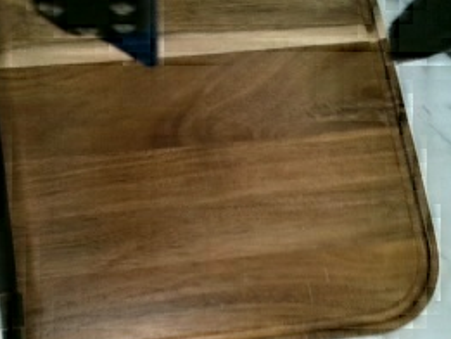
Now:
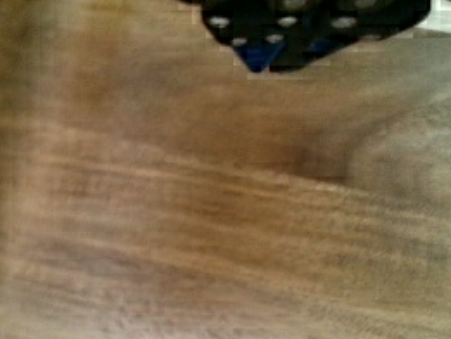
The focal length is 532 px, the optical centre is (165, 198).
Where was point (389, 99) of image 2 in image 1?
[186, 97]
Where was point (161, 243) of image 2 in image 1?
[103, 203]
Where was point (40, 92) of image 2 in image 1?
[8, 146]
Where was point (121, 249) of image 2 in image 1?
[85, 213]
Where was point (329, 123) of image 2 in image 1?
[162, 118]
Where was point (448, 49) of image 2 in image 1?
[205, 63]
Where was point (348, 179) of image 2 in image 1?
[179, 142]
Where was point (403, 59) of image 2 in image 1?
[186, 74]
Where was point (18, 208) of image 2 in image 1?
[22, 211]
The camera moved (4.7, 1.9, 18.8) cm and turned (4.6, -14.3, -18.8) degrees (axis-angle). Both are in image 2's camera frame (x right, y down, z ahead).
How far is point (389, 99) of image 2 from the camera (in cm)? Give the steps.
Match in image 1: (186, 97)
Lens distortion: small
With the camera's turn undone = (186, 97) rotated by (-4.6, 14.3, 18.8) degrees = (346, 171)
Shift in y = 171 - 99 = 72 px
Pixels from centre = 171 - 198 = -27 px
Depth = (focal length × move down - pixels from centre × move ahead) / shift = (532 × 1.9 - (-27) × 18.8) / 72 = (1010.8 - (-507.6)) / 72 = 1518.4 / 72 = 21.1 cm
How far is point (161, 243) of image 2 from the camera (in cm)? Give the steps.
Match in image 1: (103, 203)
Lens distortion: small
With the camera's turn undone = (103, 203) rotated by (-4.6, 14.3, 18.8) degrees = (229, 247)
Shift in x = 229 - 161 = 68 px
Pixels from centre = 229 - 165 = 64 px
Depth = (focal length × move right - pixels from centre × move ahead) / shift = (532 × 4.7 - 64 × 18.8) / 68 = (2500.4 - 1203.2) / 68 = 1297.2 / 68 = 19.1 cm
